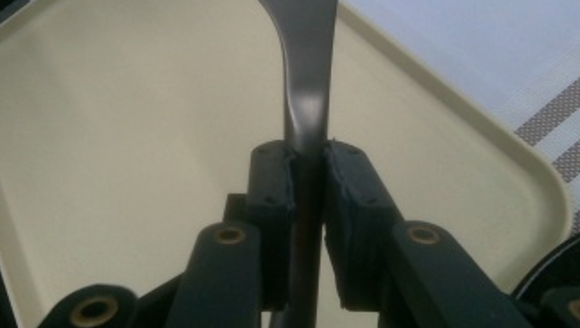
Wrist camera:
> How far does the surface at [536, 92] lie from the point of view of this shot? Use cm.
21.4 cm.
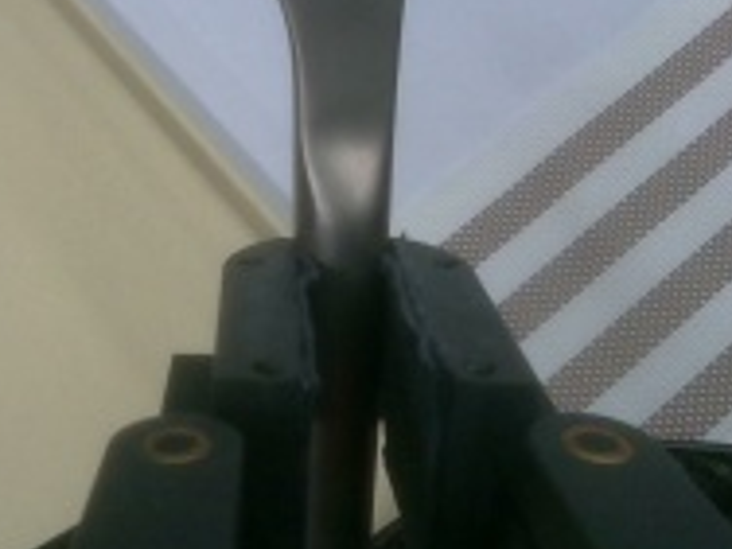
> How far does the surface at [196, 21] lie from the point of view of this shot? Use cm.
26.8 cm.
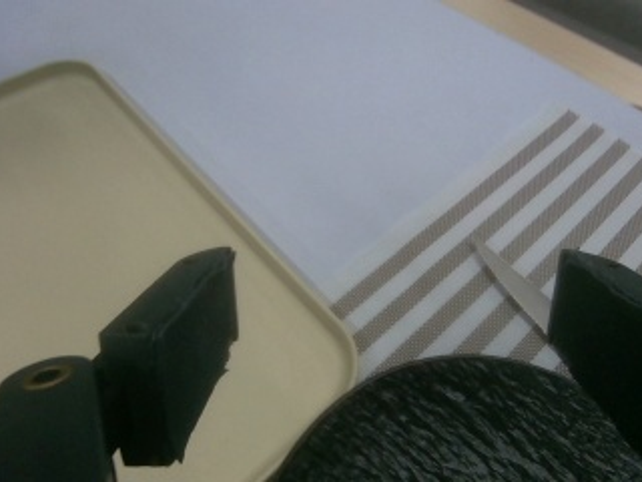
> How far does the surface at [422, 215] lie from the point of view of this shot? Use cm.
30.1 cm.
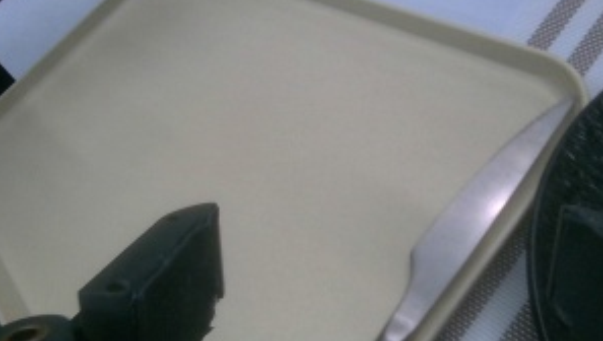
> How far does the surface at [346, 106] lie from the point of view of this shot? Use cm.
24.2 cm.
